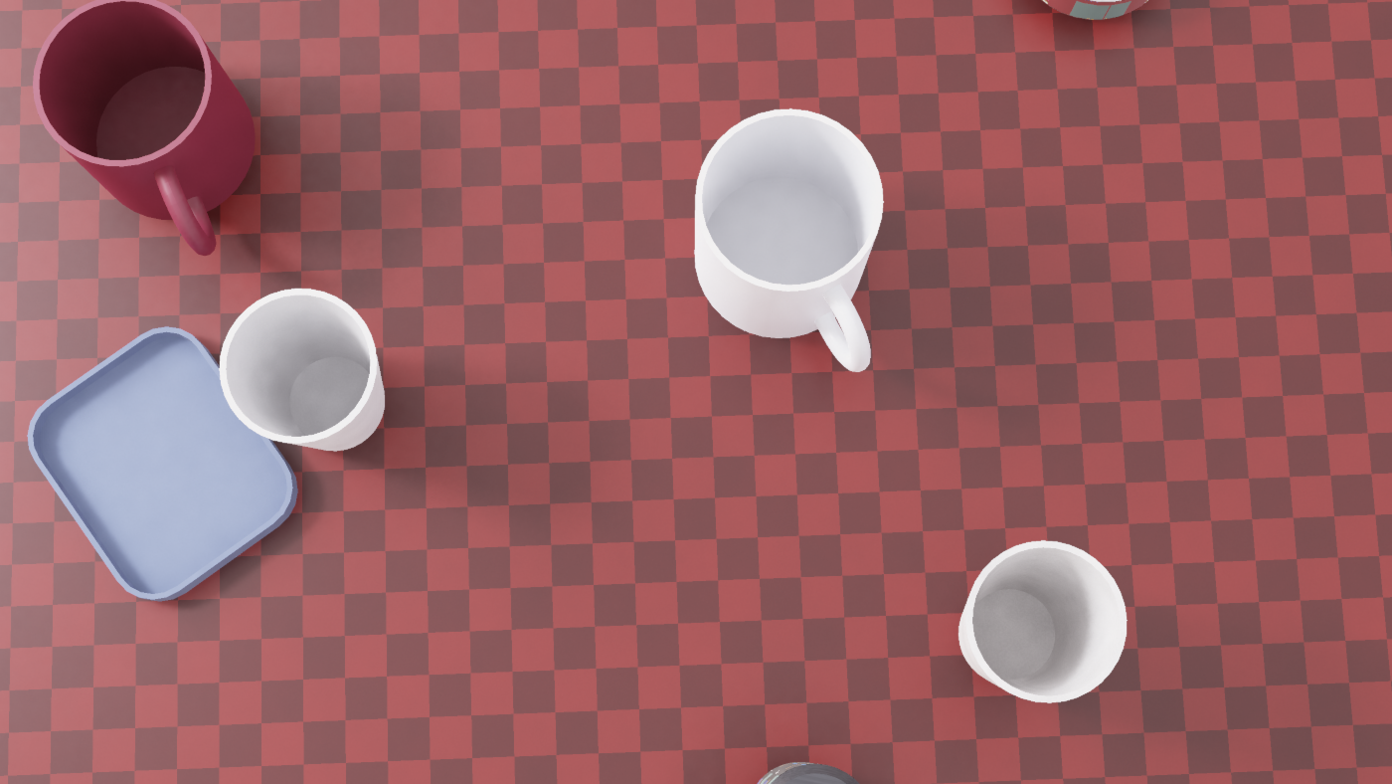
Tell me the distance from the viewpoint to the cup at [303, 371].
A) 512cm
B) 48cm
C) 106cm
D) 233cm
C
Please report the distance between the lens and the tray at [160, 465].
A) 70cm
B) 106cm
B
How much distance separates the camera from the mug at [788, 229]?
A) 108cm
B) 62cm
A
What's the depth to the surface at [1299, 500]?
A) 106cm
B) 34cm
C) 60cm
A
